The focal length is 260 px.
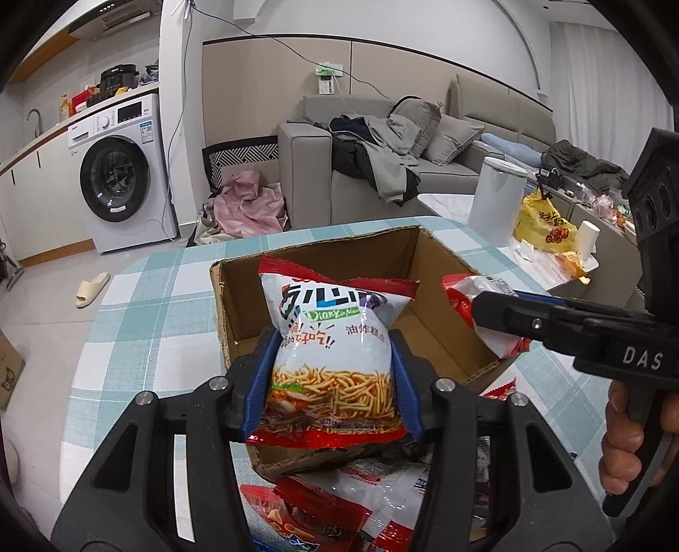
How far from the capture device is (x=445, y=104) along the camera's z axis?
218.4 cm

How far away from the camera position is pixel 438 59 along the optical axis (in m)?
1.886

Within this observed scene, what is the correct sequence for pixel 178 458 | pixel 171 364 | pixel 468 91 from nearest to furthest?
pixel 178 458 → pixel 171 364 → pixel 468 91

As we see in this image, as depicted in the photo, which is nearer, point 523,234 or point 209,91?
point 523,234

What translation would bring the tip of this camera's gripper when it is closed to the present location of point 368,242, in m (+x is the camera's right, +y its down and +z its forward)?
(0.042, -0.061, 0.168)

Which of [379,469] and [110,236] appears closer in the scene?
[379,469]

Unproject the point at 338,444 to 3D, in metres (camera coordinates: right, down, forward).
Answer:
(0.002, 0.069, 0.085)

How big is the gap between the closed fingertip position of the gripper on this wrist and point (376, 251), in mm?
195

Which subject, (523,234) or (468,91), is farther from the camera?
(468,91)

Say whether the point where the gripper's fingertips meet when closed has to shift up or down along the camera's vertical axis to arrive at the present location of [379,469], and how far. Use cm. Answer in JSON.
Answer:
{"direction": "down", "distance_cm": 9.9}

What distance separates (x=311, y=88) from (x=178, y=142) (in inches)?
48.40

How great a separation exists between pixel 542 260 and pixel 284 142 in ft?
5.160

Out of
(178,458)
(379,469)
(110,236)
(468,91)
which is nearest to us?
(379,469)

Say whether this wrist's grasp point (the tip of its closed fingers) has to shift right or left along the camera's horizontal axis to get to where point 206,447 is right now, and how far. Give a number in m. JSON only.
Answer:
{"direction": "left", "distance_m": 0.030}

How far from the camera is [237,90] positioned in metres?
1.739

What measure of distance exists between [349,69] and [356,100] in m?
0.346

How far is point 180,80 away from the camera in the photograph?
1.101 m

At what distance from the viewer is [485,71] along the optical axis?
2.015 metres

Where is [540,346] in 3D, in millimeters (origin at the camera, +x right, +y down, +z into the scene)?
(337, 131, 308)

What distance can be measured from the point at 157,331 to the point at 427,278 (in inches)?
15.66

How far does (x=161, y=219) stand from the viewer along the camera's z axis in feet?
5.008

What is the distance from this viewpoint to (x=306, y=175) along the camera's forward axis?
143.1 centimetres

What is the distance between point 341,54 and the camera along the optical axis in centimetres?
174.6

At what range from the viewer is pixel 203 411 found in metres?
0.059

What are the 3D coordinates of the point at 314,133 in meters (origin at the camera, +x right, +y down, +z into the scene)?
(-0.101, -0.760, 1.366)

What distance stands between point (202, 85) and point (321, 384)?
8.052ft

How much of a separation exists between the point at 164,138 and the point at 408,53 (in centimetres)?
225.9
